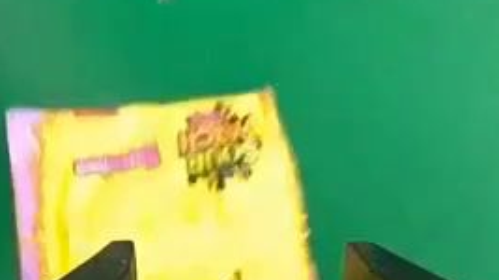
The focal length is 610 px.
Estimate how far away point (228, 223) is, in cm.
15.7
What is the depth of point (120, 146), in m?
0.16
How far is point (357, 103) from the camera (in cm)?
16.9
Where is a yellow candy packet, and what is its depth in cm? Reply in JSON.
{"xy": [161, 176], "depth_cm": 16.2}
